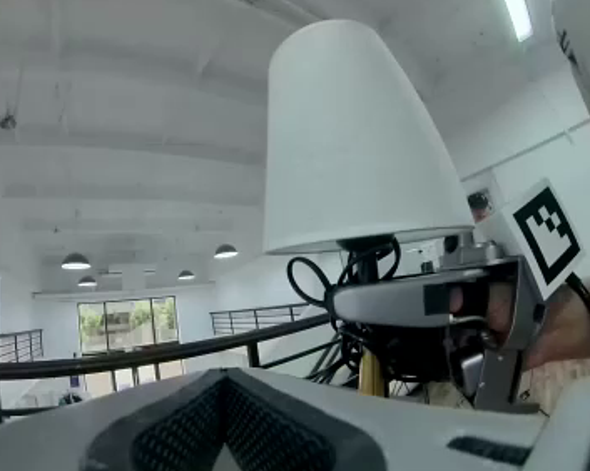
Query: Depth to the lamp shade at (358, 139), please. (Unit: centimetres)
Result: It's about 15 cm away.
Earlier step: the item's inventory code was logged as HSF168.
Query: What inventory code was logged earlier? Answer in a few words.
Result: HSF168
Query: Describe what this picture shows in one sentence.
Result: A white lamp with a dark cord is seen up close beside a gripper device and a person's hand, inside a large white room with dark railings, hanging lights and tall windows.
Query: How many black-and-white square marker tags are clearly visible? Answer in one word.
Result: One
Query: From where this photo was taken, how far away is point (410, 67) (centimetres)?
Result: Roughly 307 cm.
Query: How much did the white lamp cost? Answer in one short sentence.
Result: The photo can't tell me what the lamp cost.
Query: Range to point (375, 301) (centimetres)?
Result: Its depth is about 17 cm.
